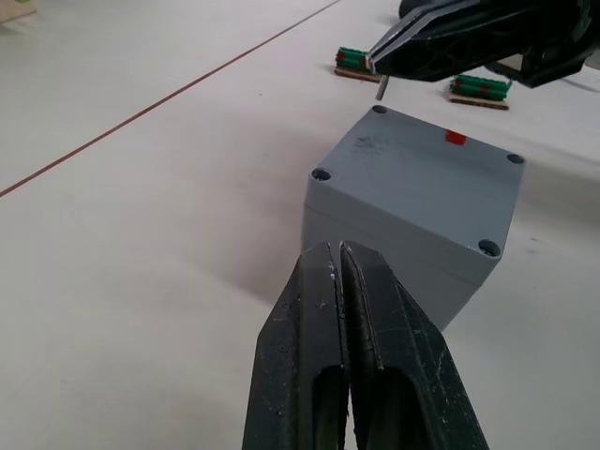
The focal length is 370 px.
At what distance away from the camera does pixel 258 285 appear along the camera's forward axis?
0.17m

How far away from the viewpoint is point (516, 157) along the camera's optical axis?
16.5 cm

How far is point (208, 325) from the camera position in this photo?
15.4 cm

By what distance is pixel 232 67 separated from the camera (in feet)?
1.01

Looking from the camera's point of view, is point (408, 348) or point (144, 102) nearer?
point (408, 348)

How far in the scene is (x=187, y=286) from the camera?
0.544 feet

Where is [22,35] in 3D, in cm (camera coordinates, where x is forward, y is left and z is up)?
(31.1, 23.6, 16.0)

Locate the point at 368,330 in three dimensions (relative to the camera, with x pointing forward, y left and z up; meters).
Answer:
(0.064, -0.012, -0.019)

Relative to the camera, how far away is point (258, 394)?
57mm

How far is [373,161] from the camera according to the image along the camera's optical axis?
0.507 ft

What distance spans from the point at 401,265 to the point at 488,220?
3.6 centimetres

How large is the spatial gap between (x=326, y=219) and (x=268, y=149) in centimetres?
10.2

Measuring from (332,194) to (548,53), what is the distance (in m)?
0.12

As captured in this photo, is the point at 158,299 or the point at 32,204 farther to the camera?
the point at 32,204

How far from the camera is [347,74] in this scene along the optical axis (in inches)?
12.55

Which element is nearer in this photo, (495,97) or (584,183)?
(584,183)

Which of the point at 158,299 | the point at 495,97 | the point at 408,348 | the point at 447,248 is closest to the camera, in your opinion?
the point at 408,348

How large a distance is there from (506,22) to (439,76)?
1.23 inches

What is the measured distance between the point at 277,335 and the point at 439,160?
0.401ft

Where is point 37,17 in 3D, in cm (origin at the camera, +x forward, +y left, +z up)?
(33.7, 24.2, 19.0)

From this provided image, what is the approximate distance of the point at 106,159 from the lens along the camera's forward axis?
0.22m

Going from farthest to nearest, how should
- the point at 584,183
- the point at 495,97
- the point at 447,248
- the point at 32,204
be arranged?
the point at 495,97, the point at 584,183, the point at 32,204, the point at 447,248

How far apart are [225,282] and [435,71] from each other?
133 mm
